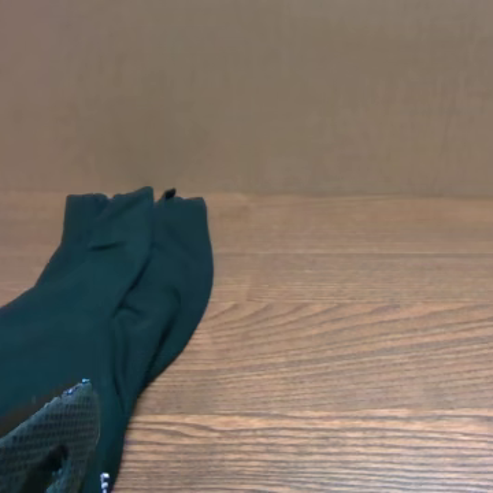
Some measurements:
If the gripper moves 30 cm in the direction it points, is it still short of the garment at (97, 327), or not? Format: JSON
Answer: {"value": false}
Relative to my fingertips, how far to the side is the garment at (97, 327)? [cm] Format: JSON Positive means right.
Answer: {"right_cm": -16.2}
